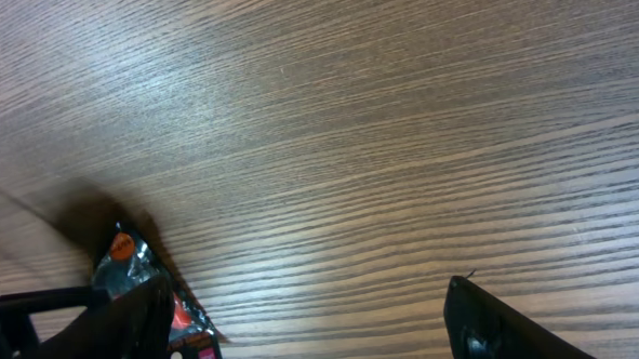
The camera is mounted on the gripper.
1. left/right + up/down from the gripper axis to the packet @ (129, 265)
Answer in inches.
left by 5.5 inches, down by 4.4 inches
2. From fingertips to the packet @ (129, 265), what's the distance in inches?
8.9 inches
